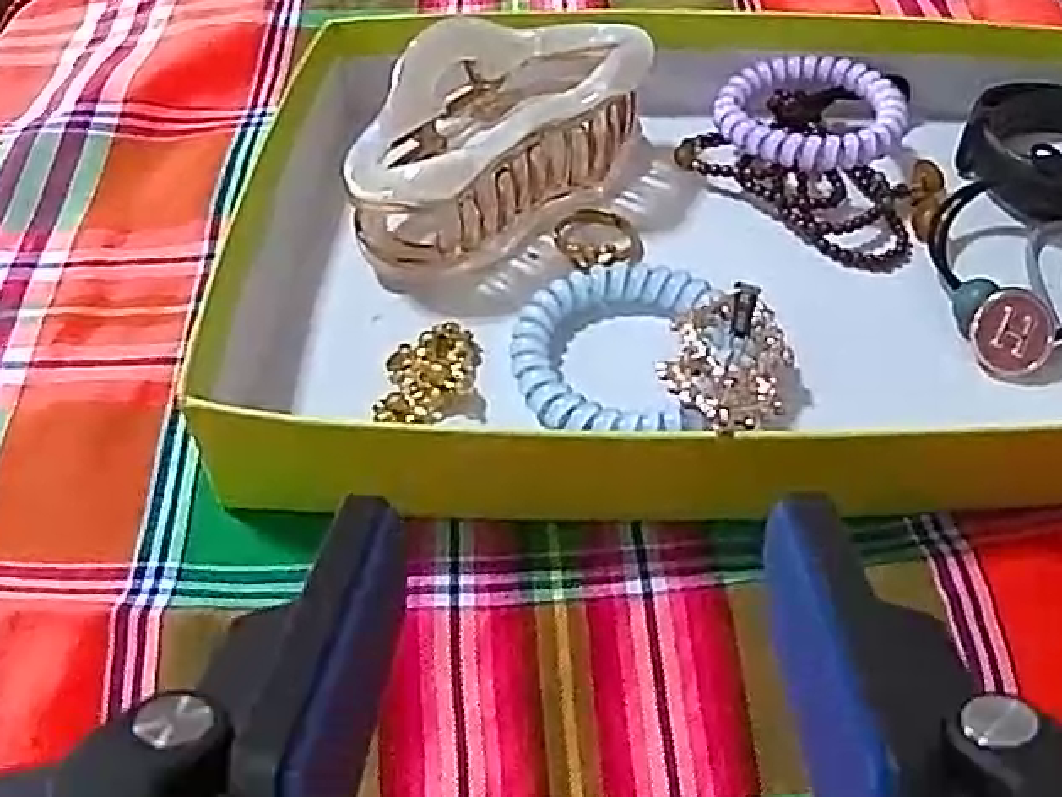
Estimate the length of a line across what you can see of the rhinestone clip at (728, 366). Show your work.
Real span ≈ 2.9 cm
Endpoints: (671, 395), (786, 338)
Span in pixels = √((786 − 671)² + (395 − 338)²) = 128 px
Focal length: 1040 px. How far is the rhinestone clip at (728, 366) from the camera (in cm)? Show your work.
Depth = focal length × real span ÷ span in pixels = 1040 × 2.9 ÷ 128 = 23.6 cm
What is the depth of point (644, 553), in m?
0.20
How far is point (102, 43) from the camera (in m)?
0.35
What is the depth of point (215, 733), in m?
0.07
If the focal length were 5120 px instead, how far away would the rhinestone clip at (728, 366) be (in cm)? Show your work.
Depth = focal length × real span ÷ span in pixels = 5120 × 2.9 ÷ 128 = 116.0 cm
